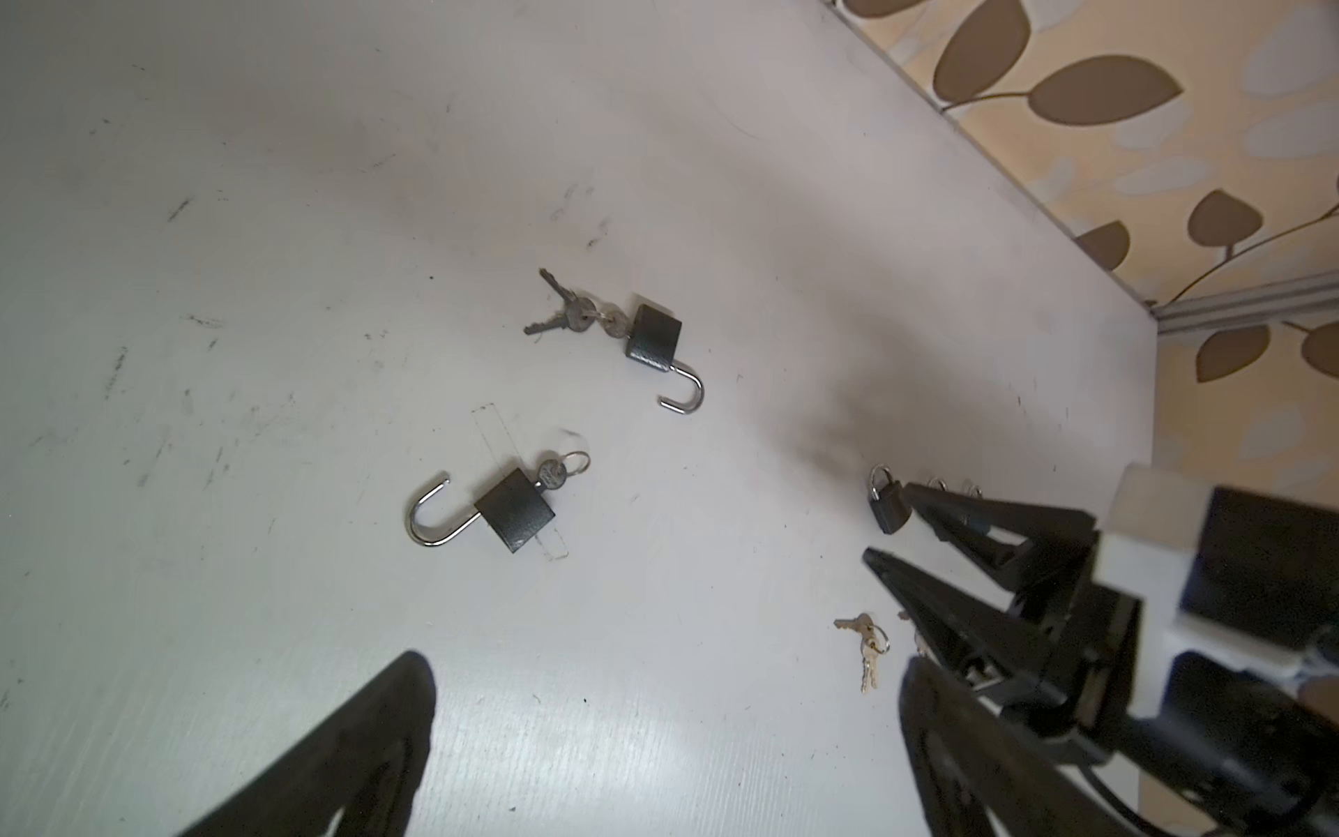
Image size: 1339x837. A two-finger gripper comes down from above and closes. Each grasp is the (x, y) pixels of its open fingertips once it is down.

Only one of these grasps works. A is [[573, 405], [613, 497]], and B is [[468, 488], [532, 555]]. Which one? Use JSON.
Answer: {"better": "B", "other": "slips"}

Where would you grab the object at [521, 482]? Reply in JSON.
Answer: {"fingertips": [[487, 460], [543, 551]]}

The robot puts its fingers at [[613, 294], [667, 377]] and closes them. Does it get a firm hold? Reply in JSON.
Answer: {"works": false, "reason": "slips"}

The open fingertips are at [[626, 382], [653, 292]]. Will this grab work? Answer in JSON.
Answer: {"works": true}

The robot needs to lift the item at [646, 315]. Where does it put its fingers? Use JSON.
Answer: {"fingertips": [[645, 386], [667, 304]]}

